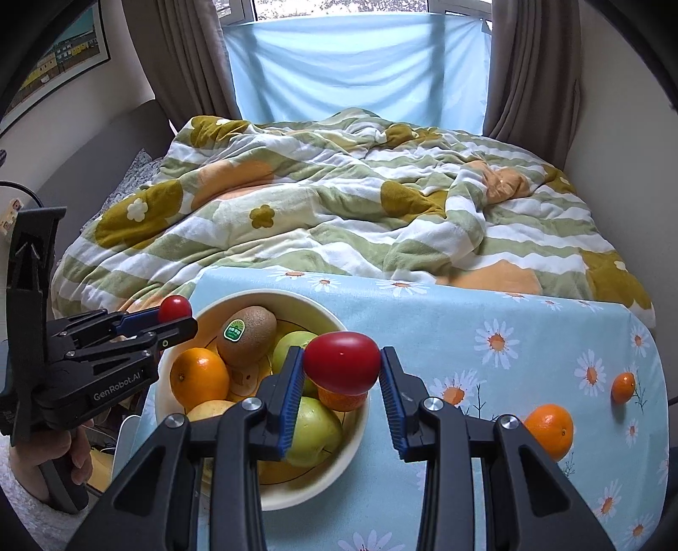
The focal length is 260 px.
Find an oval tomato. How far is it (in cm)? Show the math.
Pixel: (342, 362)
Endpoints: (336, 393), (346, 331)
Size in pixels = sqrt((346 - 336)^2 + (393 - 331)^2) = 63 px
Real size: about 2.8 cm
Depth = focal length * real size / size in pixels = 260 * 2.8 / 63 = 11.6 cm
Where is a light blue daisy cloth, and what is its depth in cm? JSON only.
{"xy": [493, 354], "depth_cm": 21.8}
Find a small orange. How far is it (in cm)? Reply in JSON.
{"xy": [198, 375], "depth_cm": 18.1}
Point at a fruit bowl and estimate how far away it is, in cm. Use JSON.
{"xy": [286, 486], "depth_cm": 15.6}
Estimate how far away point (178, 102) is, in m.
0.905
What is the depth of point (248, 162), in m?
0.667
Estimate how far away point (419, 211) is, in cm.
57.3
